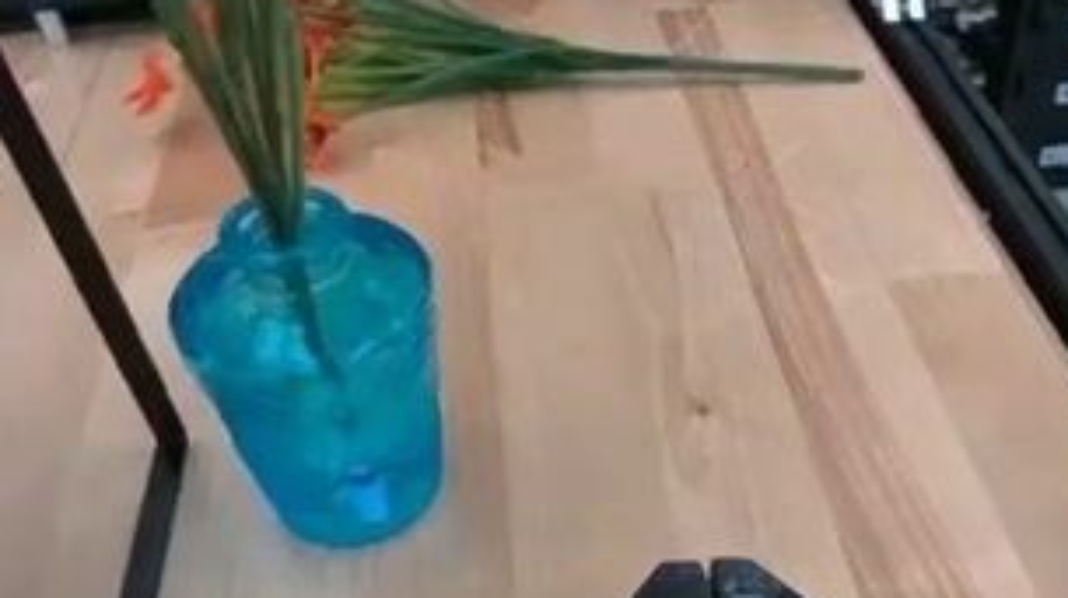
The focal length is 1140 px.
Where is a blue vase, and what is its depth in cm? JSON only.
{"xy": [302, 319], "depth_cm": 29.0}
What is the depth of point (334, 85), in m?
0.513
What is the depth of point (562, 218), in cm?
45.6
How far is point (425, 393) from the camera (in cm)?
32.5
